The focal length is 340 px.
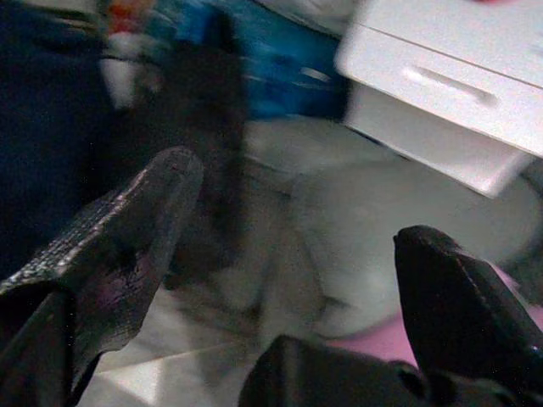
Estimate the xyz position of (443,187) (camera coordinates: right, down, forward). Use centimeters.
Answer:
(28.3, -1.8, 56.4)

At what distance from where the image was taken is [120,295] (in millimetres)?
62

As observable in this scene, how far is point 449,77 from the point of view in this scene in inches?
20.30

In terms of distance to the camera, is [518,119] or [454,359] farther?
[518,119]

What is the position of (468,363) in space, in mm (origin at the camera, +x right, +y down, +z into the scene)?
(38, 32, 66)

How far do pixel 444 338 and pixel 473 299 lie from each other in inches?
0.49

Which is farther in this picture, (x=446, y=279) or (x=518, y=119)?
(x=518, y=119)

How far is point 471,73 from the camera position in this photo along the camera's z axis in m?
0.50

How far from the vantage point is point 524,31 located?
468 mm

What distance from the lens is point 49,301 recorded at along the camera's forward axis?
2.00 inches

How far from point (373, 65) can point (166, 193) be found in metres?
0.57

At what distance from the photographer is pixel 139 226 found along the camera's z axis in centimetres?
6.5

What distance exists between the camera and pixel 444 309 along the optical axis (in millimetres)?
73

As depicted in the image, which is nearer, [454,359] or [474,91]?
[454,359]

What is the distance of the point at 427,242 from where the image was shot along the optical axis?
0.09 m

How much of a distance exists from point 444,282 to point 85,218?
2.90 inches

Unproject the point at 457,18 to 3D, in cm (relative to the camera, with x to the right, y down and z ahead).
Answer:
(27.4, -26.6, 50.4)

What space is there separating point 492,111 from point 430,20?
0.17 metres

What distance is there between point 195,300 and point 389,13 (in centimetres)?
62.9

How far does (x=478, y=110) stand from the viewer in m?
0.50
